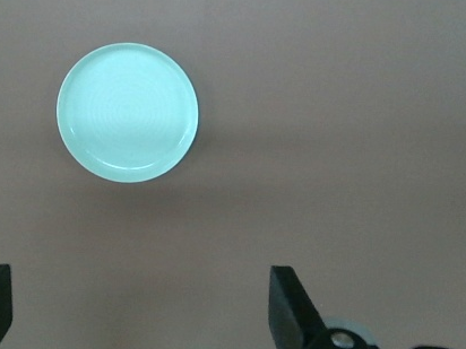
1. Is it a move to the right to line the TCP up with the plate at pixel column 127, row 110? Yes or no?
No.
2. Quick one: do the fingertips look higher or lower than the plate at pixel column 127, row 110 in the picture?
Lower.
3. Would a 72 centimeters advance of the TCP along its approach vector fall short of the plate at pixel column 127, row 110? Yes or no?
No.
